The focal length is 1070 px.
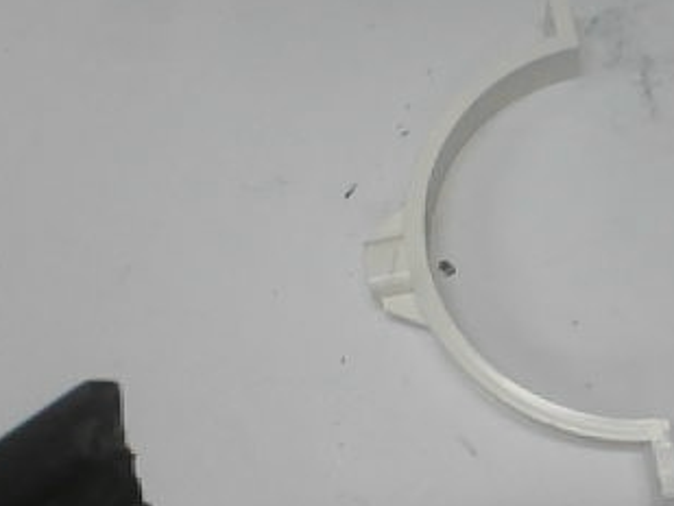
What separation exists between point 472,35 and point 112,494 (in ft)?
0.82

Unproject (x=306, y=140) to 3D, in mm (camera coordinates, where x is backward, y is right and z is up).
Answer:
(-331, -9, 35)

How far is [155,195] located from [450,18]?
107 millimetres

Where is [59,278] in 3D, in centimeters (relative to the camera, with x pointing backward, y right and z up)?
(-32.9, -8.1, -0.7)

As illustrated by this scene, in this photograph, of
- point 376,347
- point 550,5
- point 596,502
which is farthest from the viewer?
point 550,5

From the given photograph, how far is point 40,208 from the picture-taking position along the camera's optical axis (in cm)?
33.7

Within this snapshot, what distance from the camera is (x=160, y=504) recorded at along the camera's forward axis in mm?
304

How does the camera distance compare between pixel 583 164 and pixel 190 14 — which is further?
pixel 190 14

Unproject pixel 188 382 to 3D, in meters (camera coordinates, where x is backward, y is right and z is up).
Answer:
(-0.313, -0.042, -0.037)

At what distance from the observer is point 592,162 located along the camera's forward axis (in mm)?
314

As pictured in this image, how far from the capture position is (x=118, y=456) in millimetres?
114

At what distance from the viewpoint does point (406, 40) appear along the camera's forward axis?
0.34 metres

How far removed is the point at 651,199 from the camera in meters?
0.31

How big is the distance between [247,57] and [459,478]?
14.7 centimetres

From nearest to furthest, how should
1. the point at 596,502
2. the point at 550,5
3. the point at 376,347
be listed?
the point at 596,502
the point at 376,347
the point at 550,5

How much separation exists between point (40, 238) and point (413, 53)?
126mm

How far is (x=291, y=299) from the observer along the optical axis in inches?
12.43

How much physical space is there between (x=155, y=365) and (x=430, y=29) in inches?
5.21

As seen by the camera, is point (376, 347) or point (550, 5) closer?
point (376, 347)

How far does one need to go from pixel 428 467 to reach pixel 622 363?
6.1 cm

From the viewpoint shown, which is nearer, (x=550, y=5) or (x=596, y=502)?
(x=596, y=502)

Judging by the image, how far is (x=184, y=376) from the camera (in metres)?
0.31

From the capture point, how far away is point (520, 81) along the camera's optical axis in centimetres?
32.4
